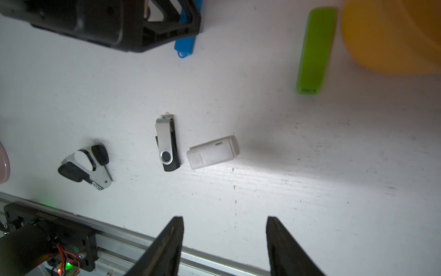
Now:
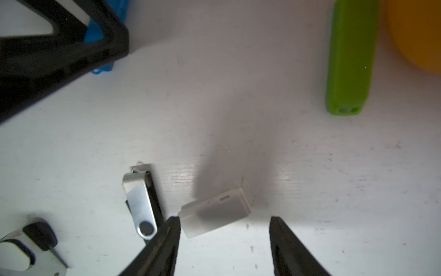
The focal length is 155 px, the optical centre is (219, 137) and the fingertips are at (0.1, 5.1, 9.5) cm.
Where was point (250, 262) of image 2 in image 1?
[232, 198]
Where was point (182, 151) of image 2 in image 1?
[196, 109]
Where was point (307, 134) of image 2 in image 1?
[281, 106]
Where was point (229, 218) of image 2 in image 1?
[220, 158]
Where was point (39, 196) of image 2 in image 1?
[103, 128]
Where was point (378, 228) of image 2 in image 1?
[329, 186]
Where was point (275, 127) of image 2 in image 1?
[259, 99]
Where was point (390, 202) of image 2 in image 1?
[339, 167]
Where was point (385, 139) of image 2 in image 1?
[337, 117]
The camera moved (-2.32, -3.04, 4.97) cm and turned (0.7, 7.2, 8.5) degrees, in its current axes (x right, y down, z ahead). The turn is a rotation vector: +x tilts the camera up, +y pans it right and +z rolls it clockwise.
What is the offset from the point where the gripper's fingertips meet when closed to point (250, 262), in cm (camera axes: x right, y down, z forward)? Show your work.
In image 1: (232, 198)
Lens distortion: small
With the camera's turn undone = (232, 198) rotated by (-0.7, -7.2, -8.5) degrees = (222, 199)
Shift in y = 199 - 262 = -63 px
Pixels from centre = 199 - 137 = 62 px
Depth = (focal length × move down - pixels from centre × move ahead) / shift = (155 × (-3.04) - 62 × 4.97) / (-63) = (-471.2 - 308.14) / (-63) = -779.34 / (-63) = 12.4 cm
Right of the camera ≈ 2.5 cm
Down from the camera ≈ 9.3 cm
From the fingertips = (right, down, depth) - fingertips = (2.5, 9.3, 12.4) - (0.1, 5.1, 9.5) = (2.4, 4.2, 2.9) cm
Would the fingertips close on that exact spot? no
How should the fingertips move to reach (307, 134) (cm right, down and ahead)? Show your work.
In image 1: (281, 106)
Lens distortion: small
With the camera's turn undone = (281, 106) rotated by (-0.7, -7.2, -8.5) degrees = (254, 102)
Shift in x = 254 - 307 = -53 px
Pixels from centre = 254 - 219 = 35 px
Depth = (focal length × move right - pixels from centre × move ahead) / shift = (155 × (-2.32) - 35 × 4.97) / (-53) = (-359.6 - 173.95) / (-53) = -533.55 / (-53) = 10.1 cm
Right of the camera = (x - centre x) × depth / focal length = (307 - 219) × 10.1 / 155 = 5.7 cm
Down from the camera = (y - centre y) × depth / focal length = (134 - 137) × 10.1 / 155 = -0.2 cm
From the fingertips = (right, down, depth) - fingertips = (5.7, -0.2, 10.1) - (0.1, 5.1, 9.5) = (5.6, -5.3, 0.6) cm
Would the fingertips close on that exact spot? no
